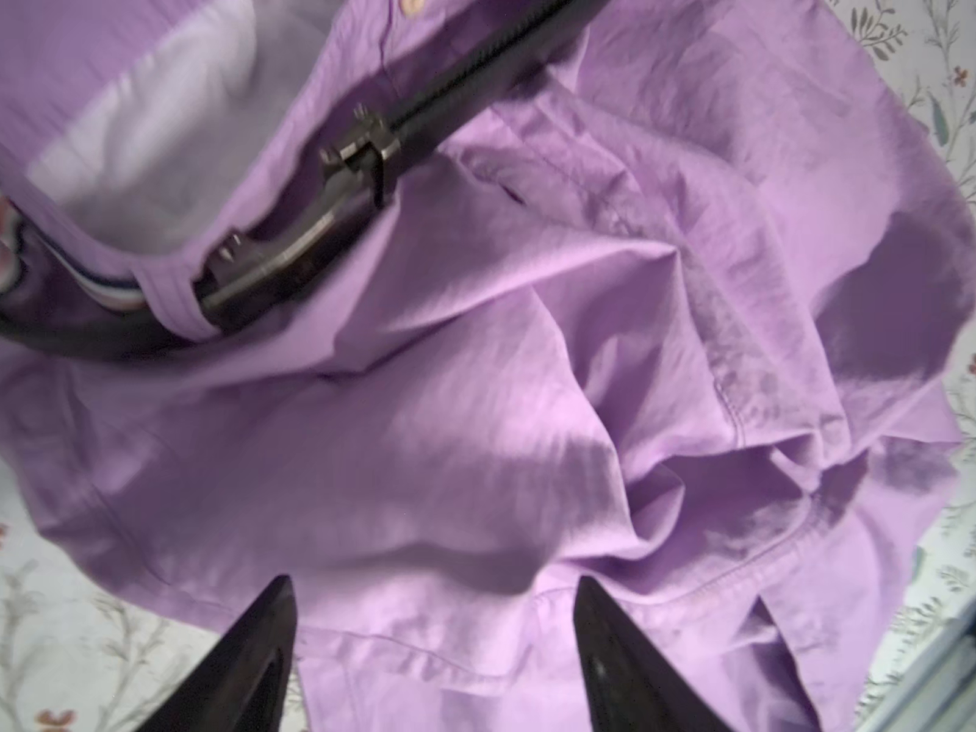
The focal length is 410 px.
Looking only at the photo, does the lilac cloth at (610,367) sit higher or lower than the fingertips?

Higher.

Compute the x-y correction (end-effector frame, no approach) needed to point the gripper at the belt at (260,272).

Left: 5.3 centimetres, then up: 5.5 centimetres.

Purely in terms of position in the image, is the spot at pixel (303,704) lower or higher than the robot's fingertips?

Lower.

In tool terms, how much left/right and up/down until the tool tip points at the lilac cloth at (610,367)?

Right: 6.6 centimetres, then up: 1.9 centimetres.

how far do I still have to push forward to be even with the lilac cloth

7.3 centimetres.

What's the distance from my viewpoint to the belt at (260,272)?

12.7 centimetres.

